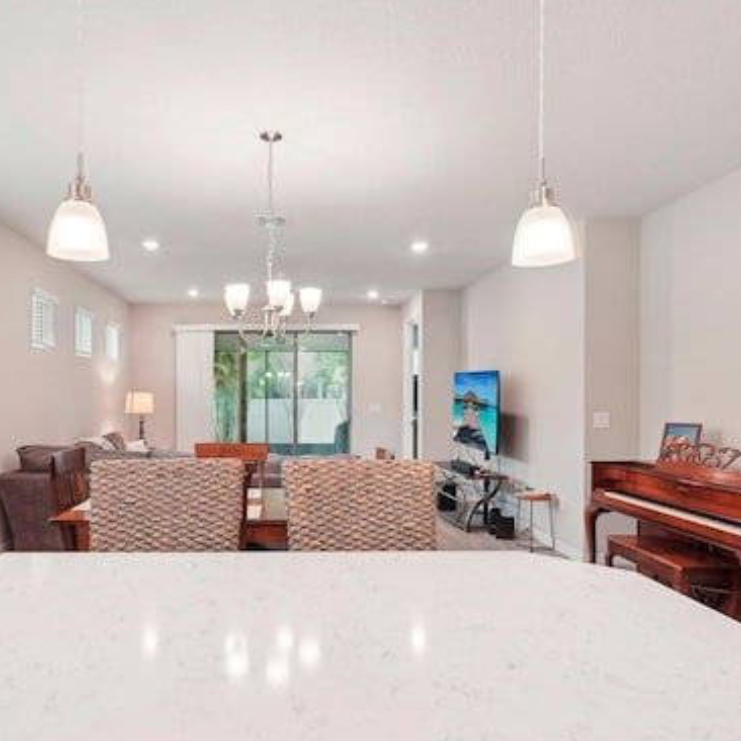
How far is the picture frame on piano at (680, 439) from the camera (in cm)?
349.4
